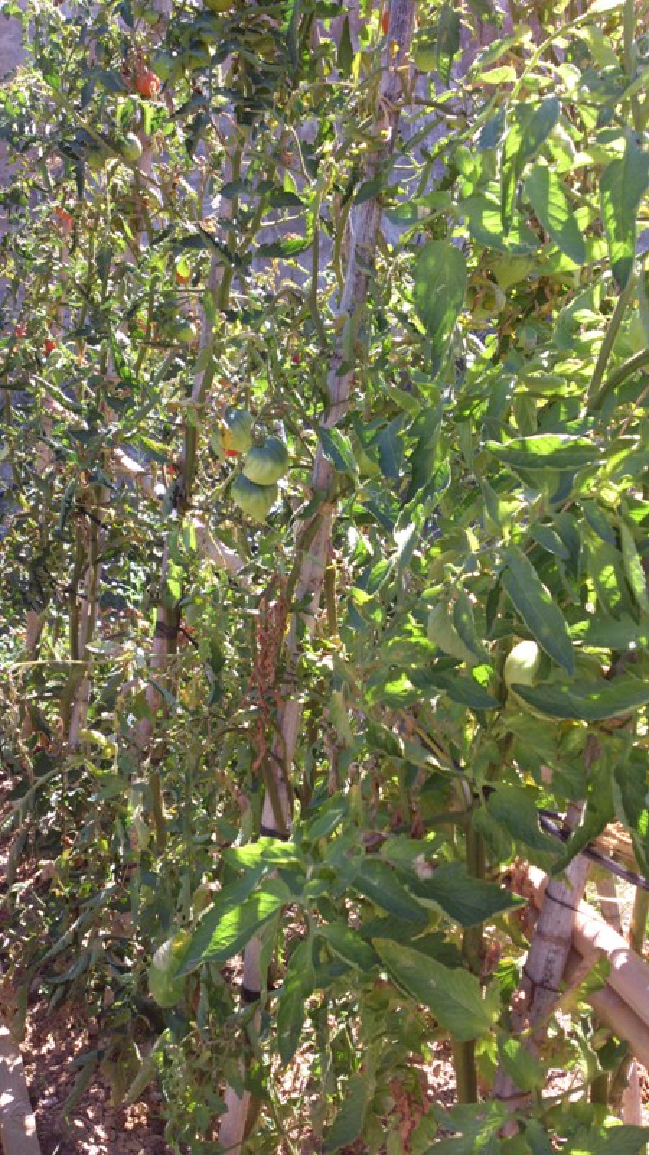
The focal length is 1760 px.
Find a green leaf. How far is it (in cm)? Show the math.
Pixel: (524, 147)
Opposite edges: (505, 230), (547, 97)
Span in pixels = √((547 − 505)² + (230 − 97)²) = 139 px
True span ≈ 9.2 cm
Distance = focal length × true span ÷ span in pixels = 1760 × 9.2 ÷ 139 = 116.5 cm
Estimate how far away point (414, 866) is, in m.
1.34
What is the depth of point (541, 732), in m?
1.37
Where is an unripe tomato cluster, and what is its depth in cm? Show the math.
Pixel: (254, 462)
Opposite edges: (232, 406), (266, 517)
Span in pixels = √((266 − 232)² + (517 − 406)²) = 116 px
True span ≈ 12.4 cm
Distance = focal length × true span ÷ span in pixels = 1760 × 12.4 ÷ 116 = 188.1 cm
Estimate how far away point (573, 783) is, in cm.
136.8
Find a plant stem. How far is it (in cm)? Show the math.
Pixel: (610, 338)
Opposite edges: (589, 404), (633, 273)
Span in pixels = √((633 − 589)² + (404 − 273)²) = 138 px
True span ≈ 9.9 cm
Distance = focal length × true span ÷ span in pixels = 1760 × 9.9 ÷ 138 = 126.3 cm
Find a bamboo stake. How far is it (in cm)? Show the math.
Pixel: (542, 970)
Opposite edges: (508, 1106), (577, 855)
Span in pixels = √((577 − 508)² + (1106 − 855)²) = 260 px
True span ≈ 24.3 cm
Distance = focal length × true span ÷ span in pixels = 1760 × 24.3 ÷ 260 = 164.5 cm
